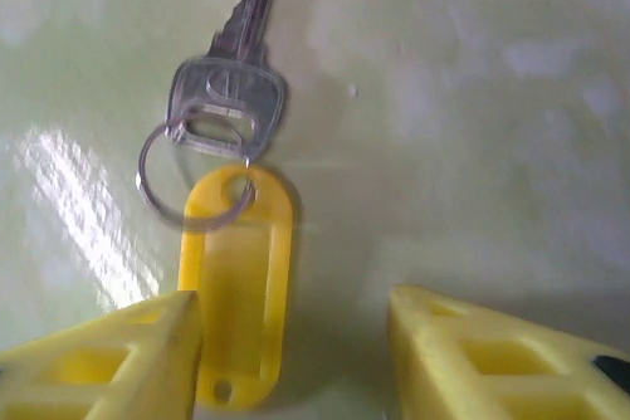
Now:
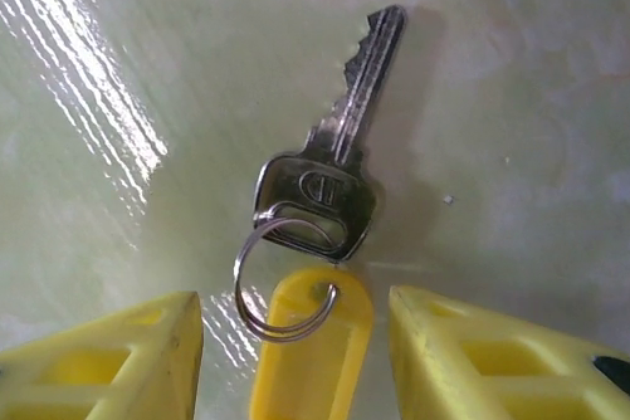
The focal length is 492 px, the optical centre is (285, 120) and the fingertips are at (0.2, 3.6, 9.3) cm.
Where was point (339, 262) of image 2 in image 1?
[252, 159]
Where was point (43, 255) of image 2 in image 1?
out of view
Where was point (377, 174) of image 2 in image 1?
[280, 68]
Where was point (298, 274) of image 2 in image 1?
[212, 175]
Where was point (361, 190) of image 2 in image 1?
[265, 80]
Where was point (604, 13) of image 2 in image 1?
out of view
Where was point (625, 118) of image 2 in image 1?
out of view
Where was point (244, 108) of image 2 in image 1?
[156, 28]
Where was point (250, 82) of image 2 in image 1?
[161, 4]
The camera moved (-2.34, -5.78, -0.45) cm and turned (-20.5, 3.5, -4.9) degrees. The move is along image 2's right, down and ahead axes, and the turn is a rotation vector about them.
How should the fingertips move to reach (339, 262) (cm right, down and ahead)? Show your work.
Same point in image 1: (252, 159)
Lens distortion: small
Without the rotation = (252, 159) rotated by (20.5, -3.5, 4.9) degrees = (224, -25)
Parallax in y = -25 - 262 = -287 px
Pixels from centre = -25 - 120 = -145 px
Depth = (focal length * move down - pixels from centre * move ahead) / parallax = (492 * (-5.78) - (-145) * (-0.45)) / (-287) = (-2843.76 - 65.25) / (-287) = -2909.01 / (-287) = 10.1 cm
Right of the camera = (x - centre x) * depth / focal length = (339 - 285) * 10.1 / 492 = 1.1 cm
Down from the camera = (y - centre y) * depth / focal length = (262 - 120) * 10.1 / 492 = 2.9 cm
Offset = (right, down, depth) - fingertips = (1.1, 2.9, 10.1) - (0.2, 3.6, 9.3) = (0.9, -0.7, 0.8) cm
Is that point where the fingertips would close? maybe
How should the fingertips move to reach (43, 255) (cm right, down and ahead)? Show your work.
Same point in image 1: out of view, so can't triangulate
Estimated depth ~ 10.6 cm
Right of the camera = (x - centre x) * depth / focal length = (43 - 285) * 10.6 / 492 = -5.2 cm
Down from the camera = (y - centre y) * depth / focal length = (255 - 120) * 10.6 / 492 = 2.9 cm
Offset = (right, down, depth) - fingertips = (-5.2, 2.9, 10.6) - (0.2, 3.6, 9.3) = (-5.4, -0.7, 1.3) cm
Is that point where the fingertips would close? no
